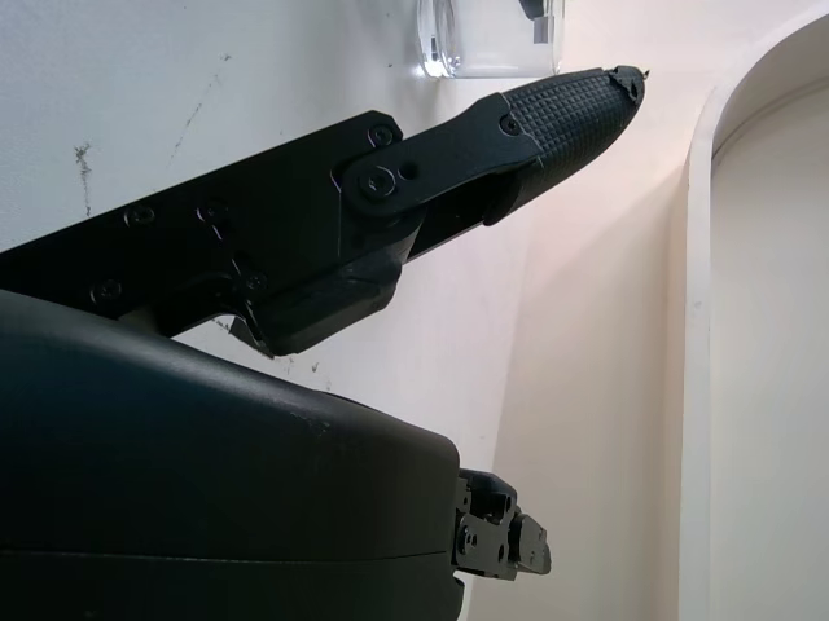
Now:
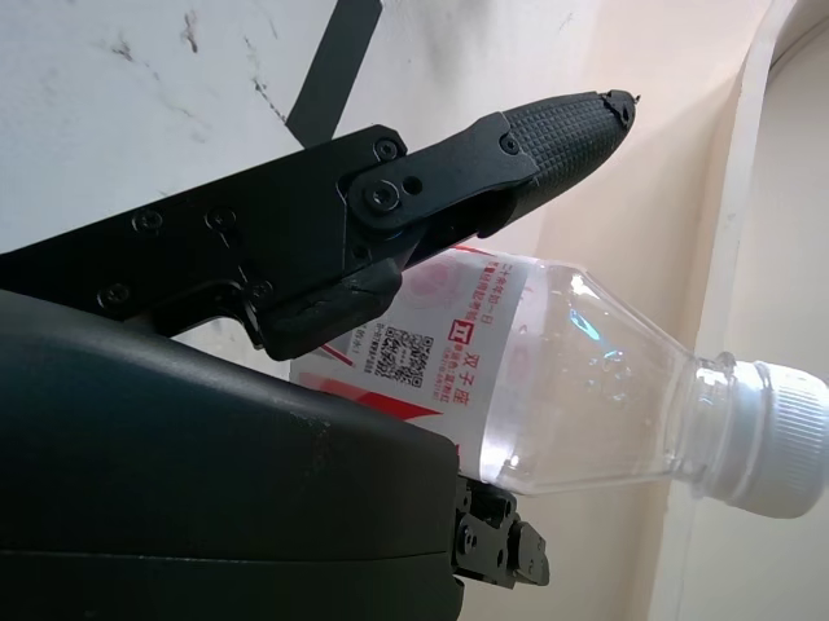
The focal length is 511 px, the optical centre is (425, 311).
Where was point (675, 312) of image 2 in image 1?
[655, 399]
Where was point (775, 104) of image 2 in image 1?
[721, 190]
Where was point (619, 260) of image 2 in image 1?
[593, 350]
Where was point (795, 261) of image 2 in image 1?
[765, 340]
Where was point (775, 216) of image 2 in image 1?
[738, 297]
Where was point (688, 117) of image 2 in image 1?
[643, 206]
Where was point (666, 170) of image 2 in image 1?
[628, 258]
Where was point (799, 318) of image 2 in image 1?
[778, 397]
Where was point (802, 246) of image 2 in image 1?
[769, 324]
